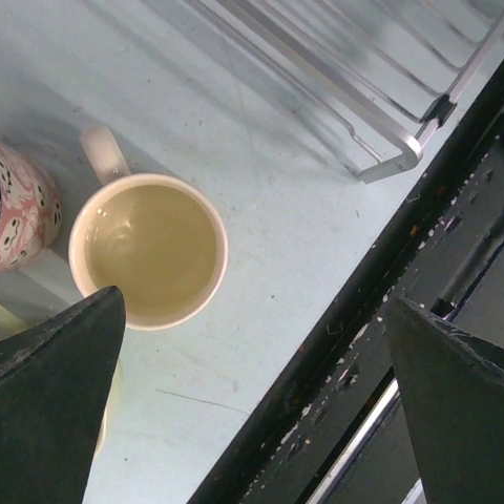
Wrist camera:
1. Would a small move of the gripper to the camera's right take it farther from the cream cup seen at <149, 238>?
yes
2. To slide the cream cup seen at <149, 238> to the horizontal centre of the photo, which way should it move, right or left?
right
